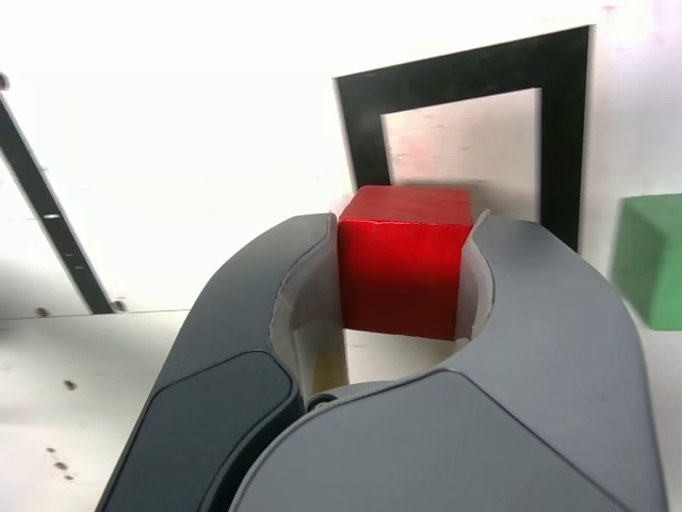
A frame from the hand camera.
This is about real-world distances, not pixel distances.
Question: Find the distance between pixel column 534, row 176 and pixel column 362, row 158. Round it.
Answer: 7 centimetres

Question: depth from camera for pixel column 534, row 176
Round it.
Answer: 18 centimetres

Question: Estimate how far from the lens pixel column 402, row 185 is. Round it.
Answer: 19 centimetres

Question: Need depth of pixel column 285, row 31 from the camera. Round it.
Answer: 17 centimetres

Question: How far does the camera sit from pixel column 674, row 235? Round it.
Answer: 14 centimetres

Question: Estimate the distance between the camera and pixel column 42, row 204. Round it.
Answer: 24 centimetres

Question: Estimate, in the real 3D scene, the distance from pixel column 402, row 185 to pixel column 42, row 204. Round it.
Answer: 21 centimetres

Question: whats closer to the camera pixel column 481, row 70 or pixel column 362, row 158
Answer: pixel column 481, row 70

